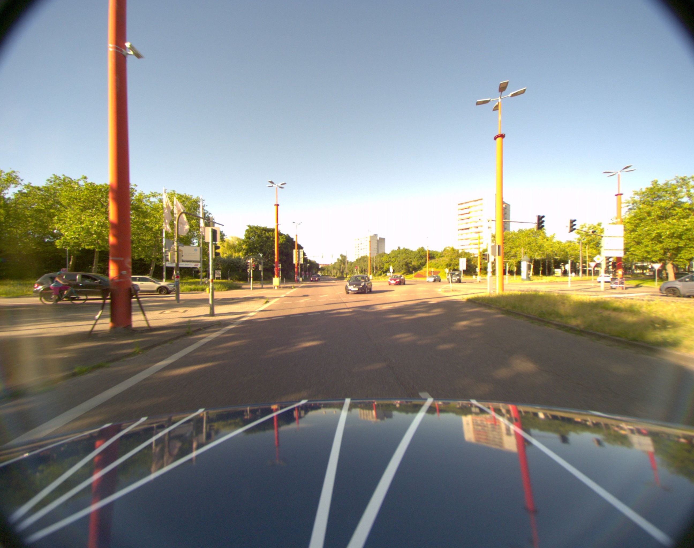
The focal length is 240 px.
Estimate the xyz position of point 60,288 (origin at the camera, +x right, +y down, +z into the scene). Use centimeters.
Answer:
(-1497, 59, 1266)

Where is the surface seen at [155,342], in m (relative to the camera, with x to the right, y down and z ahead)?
(-4.90, 1.68, 6.19)

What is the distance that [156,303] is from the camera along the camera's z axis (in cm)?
1426

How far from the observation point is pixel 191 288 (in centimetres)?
2340

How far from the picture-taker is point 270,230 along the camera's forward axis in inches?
2475

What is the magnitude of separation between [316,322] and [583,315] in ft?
26.6

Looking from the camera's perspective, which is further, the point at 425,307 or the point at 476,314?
the point at 425,307

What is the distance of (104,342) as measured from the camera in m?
6.28

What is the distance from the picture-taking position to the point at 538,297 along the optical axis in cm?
1069

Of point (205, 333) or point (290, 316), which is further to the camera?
point (290, 316)

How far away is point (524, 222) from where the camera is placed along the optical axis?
61.6ft

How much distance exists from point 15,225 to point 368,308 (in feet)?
148

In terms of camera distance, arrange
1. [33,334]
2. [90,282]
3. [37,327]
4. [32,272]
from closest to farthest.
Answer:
[33,334], [37,327], [90,282], [32,272]

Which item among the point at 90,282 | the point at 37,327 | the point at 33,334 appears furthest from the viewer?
the point at 90,282

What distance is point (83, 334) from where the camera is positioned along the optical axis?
722 cm

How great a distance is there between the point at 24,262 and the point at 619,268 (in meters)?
84.3

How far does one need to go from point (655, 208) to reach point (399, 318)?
53488mm

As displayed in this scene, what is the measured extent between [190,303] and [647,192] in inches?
2532

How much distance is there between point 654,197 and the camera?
3837cm

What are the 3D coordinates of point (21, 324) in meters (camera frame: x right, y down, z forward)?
(-11.50, 1.68, 8.56)

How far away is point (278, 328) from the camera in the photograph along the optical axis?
782 centimetres

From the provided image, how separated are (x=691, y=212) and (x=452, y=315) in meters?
54.8

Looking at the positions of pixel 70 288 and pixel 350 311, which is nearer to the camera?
pixel 350 311
